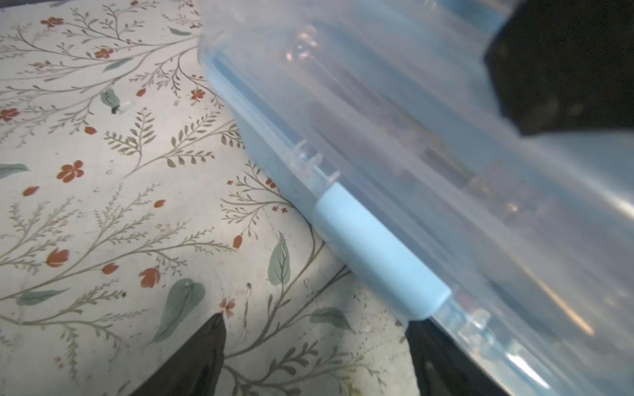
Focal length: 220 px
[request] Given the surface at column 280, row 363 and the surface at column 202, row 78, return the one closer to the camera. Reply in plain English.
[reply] In this photo, of the surface at column 280, row 363 and the surface at column 202, row 78, the one closer to the camera is the surface at column 280, row 363.
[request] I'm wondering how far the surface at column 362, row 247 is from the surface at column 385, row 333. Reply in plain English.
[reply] The surface at column 362, row 247 lies at a distance from the surface at column 385, row 333 of about 8.0 cm.
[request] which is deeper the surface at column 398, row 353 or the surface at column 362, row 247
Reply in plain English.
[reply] Between the surface at column 398, row 353 and the surface at column 362, row 247, the object deeper in the scene is the surface at column 398, row 353.
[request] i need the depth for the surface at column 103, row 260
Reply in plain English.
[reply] The surface at column 103, row 260 lies at roughly 13.5 cm from the camera.
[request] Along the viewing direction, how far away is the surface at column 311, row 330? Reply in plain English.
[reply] The surface at column 311, row 330 has a depth from the camera of 13.0 cm.
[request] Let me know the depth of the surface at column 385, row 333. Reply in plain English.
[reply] The distance from the camera to the surface at column 385, row 333 is 13.2 cm.
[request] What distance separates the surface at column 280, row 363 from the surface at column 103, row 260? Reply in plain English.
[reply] Measured in 3D, the distance from the surface at column 280, row 363 to the surface at column 103, row 260 is 12.1 cm.
